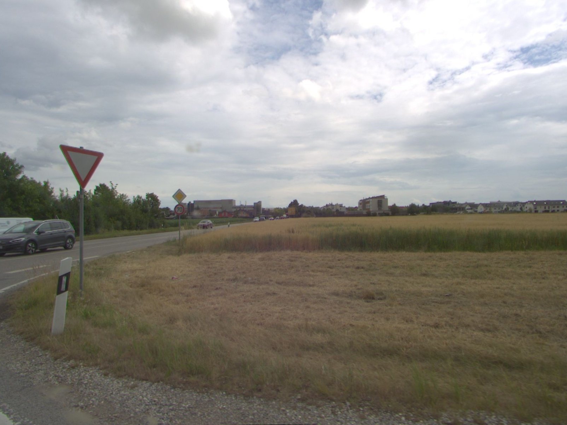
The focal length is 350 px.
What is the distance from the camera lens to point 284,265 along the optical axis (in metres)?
11.2

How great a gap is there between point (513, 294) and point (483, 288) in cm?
86

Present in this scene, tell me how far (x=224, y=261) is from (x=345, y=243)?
251 inches

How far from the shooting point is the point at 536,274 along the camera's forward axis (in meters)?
9.73

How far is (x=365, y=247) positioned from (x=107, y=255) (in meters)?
10.9

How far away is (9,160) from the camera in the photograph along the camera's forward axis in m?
33.0

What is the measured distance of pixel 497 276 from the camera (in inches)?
378

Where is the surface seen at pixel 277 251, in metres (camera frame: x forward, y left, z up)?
(15.04, 0.26, -1.64)

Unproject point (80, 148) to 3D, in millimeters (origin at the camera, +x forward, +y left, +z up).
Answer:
(6493, 3804, 1154)

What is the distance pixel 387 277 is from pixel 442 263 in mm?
3332

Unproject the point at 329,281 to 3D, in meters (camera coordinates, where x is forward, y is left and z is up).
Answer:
(8.52, -1.12, -1.63)

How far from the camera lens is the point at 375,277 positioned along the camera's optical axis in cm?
925

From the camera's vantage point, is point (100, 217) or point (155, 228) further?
point (155, 228)

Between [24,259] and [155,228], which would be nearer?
[24,259]

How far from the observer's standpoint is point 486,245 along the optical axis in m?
16.0

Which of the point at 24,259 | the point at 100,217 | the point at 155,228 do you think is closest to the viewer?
the point at 24,259

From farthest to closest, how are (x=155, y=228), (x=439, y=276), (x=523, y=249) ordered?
(x=155, y=228) > (x=523, y=249) > (x=439, y=276)

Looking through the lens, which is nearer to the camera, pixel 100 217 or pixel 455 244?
pixel 455 244

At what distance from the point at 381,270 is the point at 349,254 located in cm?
361

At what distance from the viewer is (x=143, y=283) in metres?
8.01

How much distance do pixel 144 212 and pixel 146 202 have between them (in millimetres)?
3252

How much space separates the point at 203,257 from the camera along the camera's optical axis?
13.0 meters

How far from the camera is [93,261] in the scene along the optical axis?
37.4 ft
